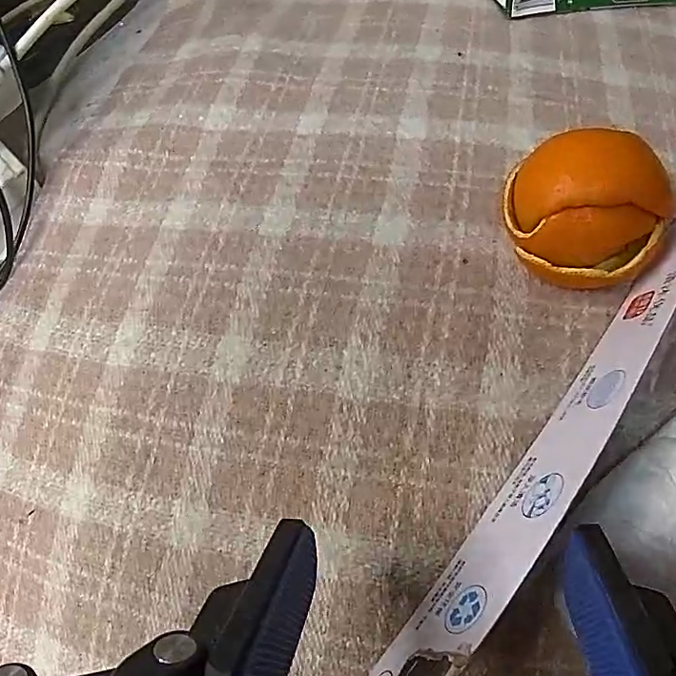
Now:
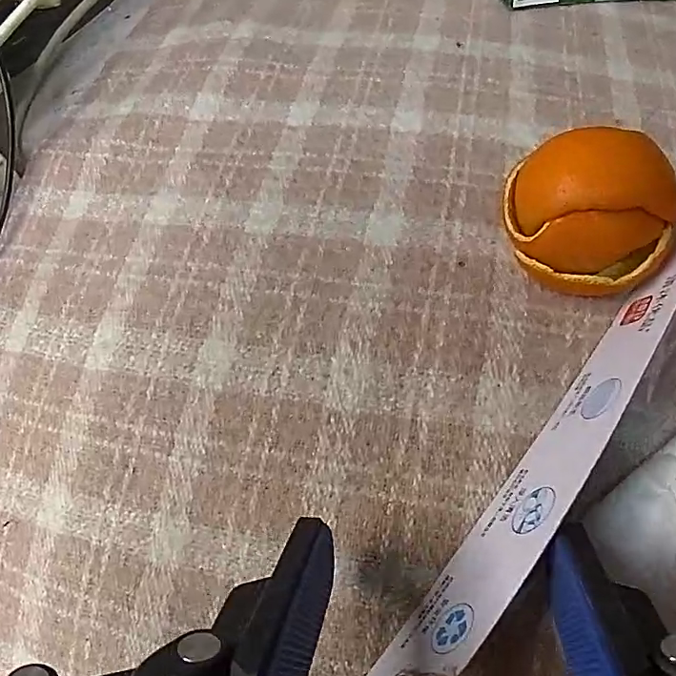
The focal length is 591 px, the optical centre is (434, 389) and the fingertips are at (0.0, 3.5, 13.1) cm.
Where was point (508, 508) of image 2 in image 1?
[517, 494]
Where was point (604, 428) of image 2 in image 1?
[609, 417]
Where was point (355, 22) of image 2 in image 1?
[359, 34]
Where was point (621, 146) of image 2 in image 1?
[617, 147]
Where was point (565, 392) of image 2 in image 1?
[570, 382]
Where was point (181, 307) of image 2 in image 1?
[199, 306]
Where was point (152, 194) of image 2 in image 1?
[169, 200]
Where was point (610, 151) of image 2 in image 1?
[607, 152]
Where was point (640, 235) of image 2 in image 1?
[633, 229]
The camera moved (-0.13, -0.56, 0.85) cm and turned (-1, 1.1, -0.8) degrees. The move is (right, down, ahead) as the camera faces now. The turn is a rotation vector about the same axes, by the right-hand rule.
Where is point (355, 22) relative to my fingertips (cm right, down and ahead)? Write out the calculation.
Same point in image 1: (359, 34)
Lens distortion: too large to triangulate
Depth ≈ 20.9 cm
Right of the camera ≈ -3.3 cm
Down from the camera ≈ -15.2 cm
From the fingertips = (right, down, depth) - fingertips = (-3.3, -15.2, 20.9) - (0.0, 3.5, 13.1) = (-3.3, -18.7, 7.8) cm
Between the fingers? no
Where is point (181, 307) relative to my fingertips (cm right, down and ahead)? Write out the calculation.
Same point in image 1: (199, 306)
Lens distortion: noticeable, but triangulation still works here
Without the rotation = (199, 306) rotated by (1, -1.1, 0.8) degrees = (186, 291)
Parallax in y = 291 - 307 = -16 px
Pixels from centre = 291 - 389 = -98 px
Depth = (focal length · move down - pixels from centre · move ahead) / parallax = (591 · (-0.56) - (-98) · 0.85) / (-16) = (-330.96 - (-83.3)) / (-16) = -247.66 / (-16) = 15.5 cm
Right of the camera ≈ -7.1 cm
Down from the camera ≈ -2.3 cm
From the fingertips = (right, down, depth) - fingertips = (-7.1, -2.3, 15.5) - (0.0, 3.5, 13.1) = (-7.1, -5.8, 2.4) cm
Between the fingers? no
